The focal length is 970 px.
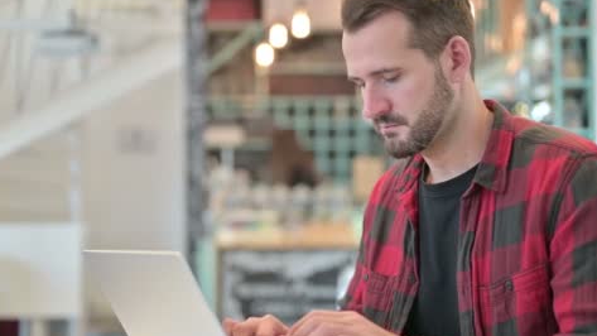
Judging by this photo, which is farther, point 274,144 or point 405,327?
point 274,144

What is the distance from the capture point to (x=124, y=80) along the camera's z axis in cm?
796

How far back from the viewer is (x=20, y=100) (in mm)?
7201

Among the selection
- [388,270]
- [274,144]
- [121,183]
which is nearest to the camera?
[388,270]

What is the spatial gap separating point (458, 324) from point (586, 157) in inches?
14.1

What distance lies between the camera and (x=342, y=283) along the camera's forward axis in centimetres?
576

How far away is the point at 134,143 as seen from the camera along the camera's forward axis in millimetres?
9106

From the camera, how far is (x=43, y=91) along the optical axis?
836 centimetres

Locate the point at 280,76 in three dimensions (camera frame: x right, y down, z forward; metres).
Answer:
(-0.20, -1.04, 11.13)

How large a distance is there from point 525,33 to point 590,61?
46.8 inches

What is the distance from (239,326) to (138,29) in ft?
17.7

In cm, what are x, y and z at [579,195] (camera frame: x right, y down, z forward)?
(41, 4, 142)

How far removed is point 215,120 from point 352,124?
156 cm

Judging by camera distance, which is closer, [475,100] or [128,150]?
[475,100]

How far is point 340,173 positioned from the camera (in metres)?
11.0

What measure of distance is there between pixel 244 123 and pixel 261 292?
4194mm

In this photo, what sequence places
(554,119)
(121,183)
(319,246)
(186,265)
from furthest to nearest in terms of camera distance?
(121,183) > (319,246) > (554,119) > (186,265)

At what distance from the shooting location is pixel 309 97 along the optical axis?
1102 centimetres

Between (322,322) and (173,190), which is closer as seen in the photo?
(322,322)

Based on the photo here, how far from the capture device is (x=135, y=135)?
911cm

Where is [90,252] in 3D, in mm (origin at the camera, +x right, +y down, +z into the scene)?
(-317, 128, 1479)

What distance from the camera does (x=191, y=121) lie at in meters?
7.07

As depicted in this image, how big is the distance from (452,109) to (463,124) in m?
0.06
